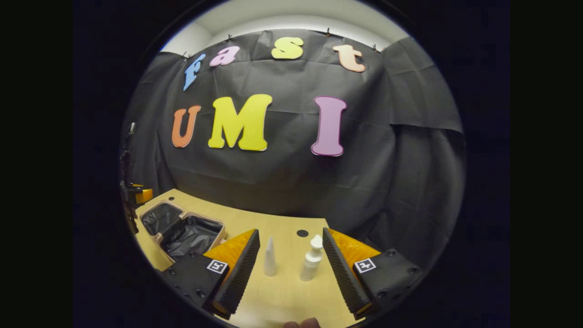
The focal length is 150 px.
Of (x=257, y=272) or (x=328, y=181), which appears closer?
(x=257, y=272)

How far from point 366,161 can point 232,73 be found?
998 mm

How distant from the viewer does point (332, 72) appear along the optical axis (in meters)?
0.614

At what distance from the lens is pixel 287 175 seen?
0.785 m

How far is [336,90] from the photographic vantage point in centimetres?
64.3

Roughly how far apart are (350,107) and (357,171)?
0.397 metres

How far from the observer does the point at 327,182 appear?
788mm

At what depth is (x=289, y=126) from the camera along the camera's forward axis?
0.718 metres

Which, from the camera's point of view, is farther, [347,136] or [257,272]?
[347,136]

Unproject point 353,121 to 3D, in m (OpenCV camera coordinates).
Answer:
(0.342, -0.338, 0.686)

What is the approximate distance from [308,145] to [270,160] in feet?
0.696

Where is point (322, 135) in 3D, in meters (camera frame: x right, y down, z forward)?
(0.168, -0.239, 0.712)

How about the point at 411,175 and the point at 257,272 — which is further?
the point at 411,175

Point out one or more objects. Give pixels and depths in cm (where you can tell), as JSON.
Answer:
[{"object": "white pump bottle", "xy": [311, 258], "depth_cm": 33.1}, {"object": "wooden table", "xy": [282, 291]}]

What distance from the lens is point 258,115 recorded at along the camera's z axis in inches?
28.20

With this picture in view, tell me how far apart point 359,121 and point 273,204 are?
0.713 metres

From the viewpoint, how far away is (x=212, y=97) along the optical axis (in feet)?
2.332

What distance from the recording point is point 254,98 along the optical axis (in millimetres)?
691
